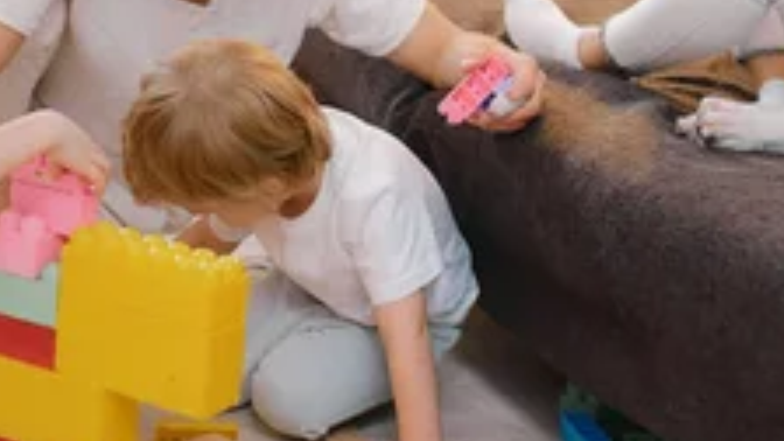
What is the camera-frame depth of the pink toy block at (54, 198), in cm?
188.7
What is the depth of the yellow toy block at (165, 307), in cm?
179.4
